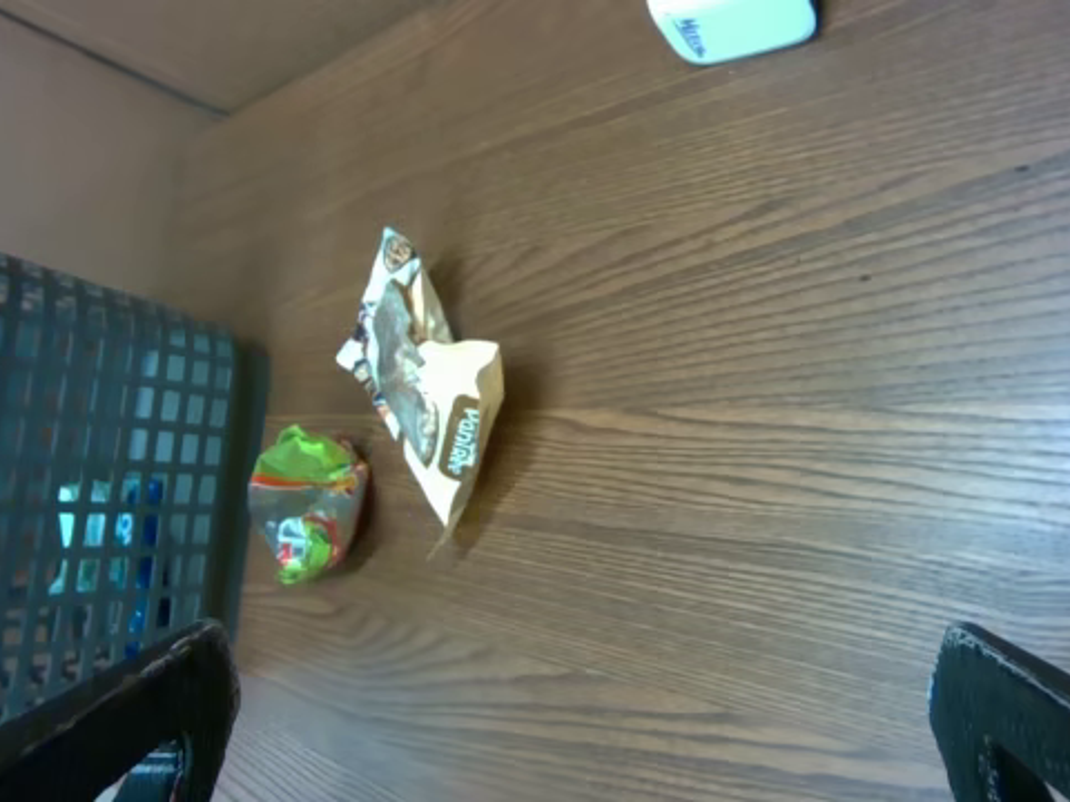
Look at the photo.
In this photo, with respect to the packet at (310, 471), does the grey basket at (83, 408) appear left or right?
left

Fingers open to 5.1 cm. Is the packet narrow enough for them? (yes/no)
No.

